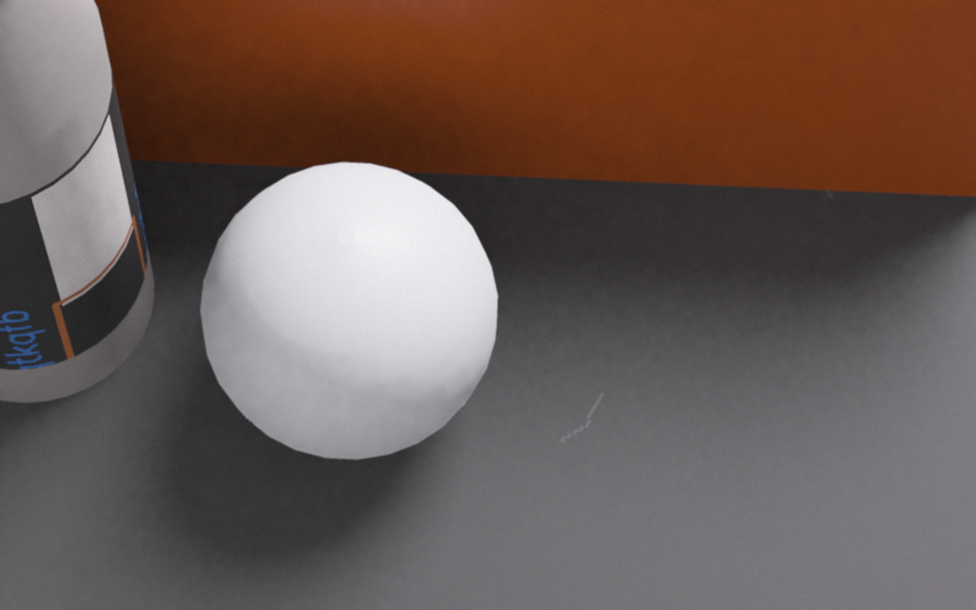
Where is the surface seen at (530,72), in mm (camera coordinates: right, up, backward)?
(8, 46, -436)

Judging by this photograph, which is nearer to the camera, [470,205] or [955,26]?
[955,26]

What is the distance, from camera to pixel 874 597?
42.9cm

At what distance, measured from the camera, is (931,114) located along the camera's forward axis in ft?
1.46

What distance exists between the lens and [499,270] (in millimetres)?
460

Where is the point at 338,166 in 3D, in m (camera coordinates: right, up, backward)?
(-0.028, 0.026, -0.415)

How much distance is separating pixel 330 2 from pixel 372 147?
0.05 metres

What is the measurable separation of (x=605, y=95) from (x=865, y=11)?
0.06 metres

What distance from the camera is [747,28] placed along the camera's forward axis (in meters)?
0.42

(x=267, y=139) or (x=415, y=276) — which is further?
(x=267, y=139)

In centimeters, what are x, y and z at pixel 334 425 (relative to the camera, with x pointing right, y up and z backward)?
(-2.8, -2.2, -40.3)

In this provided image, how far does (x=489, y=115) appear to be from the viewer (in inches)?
17.73

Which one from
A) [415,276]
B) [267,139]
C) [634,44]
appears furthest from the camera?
[267,139]

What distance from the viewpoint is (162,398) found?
1.455ft

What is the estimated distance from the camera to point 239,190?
46.7 centimetres

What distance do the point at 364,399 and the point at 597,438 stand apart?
0.206ft

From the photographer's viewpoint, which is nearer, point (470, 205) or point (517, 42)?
point (517, 42)

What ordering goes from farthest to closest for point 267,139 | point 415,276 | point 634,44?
point 267,139 → point 634,44 → point 415,276

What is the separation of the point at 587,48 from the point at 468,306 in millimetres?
60

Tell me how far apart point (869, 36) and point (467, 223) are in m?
0.09

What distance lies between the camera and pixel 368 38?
42.7 centimetres

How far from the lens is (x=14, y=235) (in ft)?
1.26

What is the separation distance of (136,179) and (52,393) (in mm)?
54
